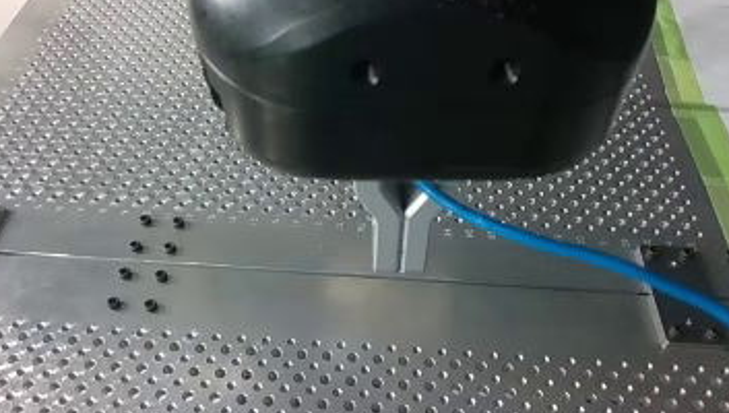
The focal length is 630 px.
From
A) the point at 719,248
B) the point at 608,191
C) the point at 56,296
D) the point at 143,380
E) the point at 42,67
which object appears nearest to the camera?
the point at 143,380

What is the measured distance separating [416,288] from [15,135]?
442mm

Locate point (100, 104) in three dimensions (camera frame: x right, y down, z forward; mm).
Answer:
(-287, -111, 682)

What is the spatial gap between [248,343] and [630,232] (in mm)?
360

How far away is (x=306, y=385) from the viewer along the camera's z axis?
46.9cm

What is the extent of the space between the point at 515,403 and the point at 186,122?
17.01 inches

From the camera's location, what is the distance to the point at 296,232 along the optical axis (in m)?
0.571

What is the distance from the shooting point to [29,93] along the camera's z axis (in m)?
0.691

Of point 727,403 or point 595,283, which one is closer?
point 727,403

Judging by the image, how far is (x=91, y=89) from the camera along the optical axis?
2.290ft

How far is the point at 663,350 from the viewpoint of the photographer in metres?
0.501

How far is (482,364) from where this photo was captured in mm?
489

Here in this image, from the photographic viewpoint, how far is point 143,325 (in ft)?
1.639

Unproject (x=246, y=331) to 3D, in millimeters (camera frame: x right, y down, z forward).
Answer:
(-94, 100, 499)

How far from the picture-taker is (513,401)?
18.38 inches

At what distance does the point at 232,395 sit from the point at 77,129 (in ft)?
1.169

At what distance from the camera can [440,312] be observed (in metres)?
0.518

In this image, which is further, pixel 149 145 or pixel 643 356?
pixel 149 145

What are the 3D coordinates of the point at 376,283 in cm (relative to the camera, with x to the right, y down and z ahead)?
(1.1, 6.6, 53.5)

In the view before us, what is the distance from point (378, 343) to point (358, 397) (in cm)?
4.9

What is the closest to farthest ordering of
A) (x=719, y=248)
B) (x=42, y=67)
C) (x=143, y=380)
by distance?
1. (x=143, y=380)
2. (x=719, y=248)
3. (x=42, y=67)

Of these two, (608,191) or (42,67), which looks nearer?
(608,191)

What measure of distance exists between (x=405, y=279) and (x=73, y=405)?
0.275 meters
